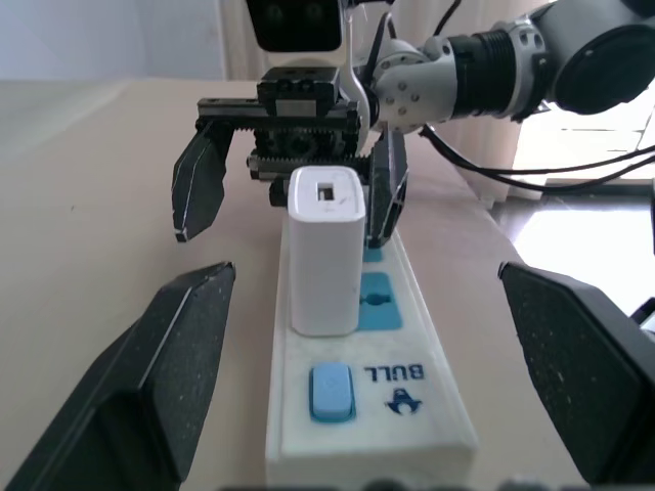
(1) Which sits further from the lens, the point at (206, 279) or the point at (358, 415)?
Solution: point at (358, 415)
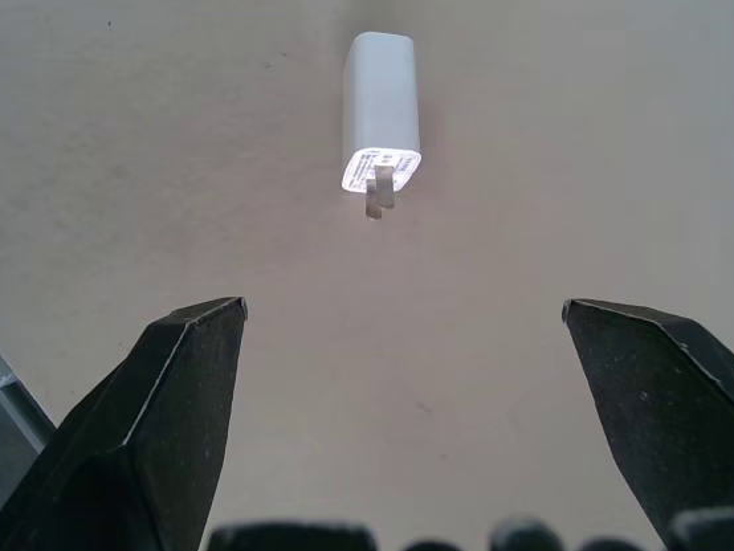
(2) Which sits further from the lens, the point at (221, 335) or the point at (51, 170)?
Solution: point at (51, 170)
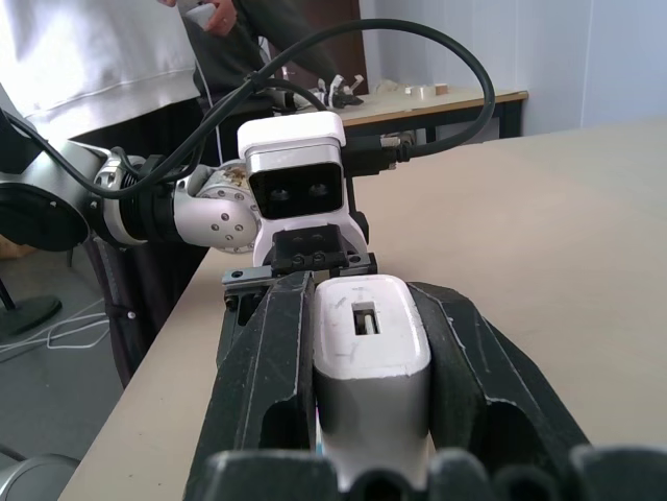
(3) Which sits further from the lens, the point at (97, 211) or the point at (129, 350)?
Solution: point at (129, 350)
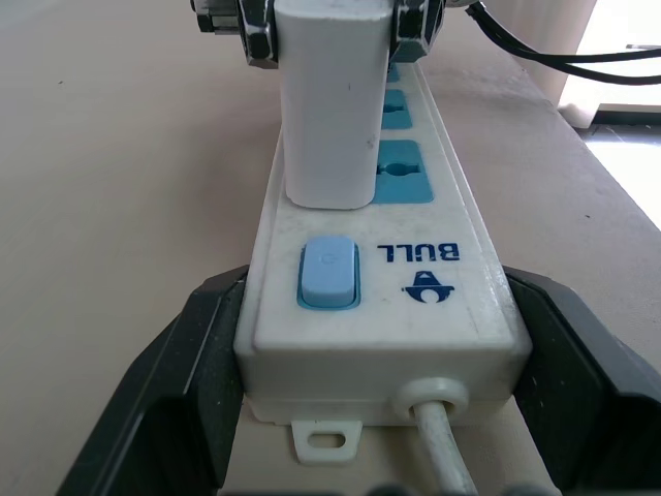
(4) Which sits further from the lens, the point at (574, 338) or the point at (575, 181)?
Solution: point at (575, 181)
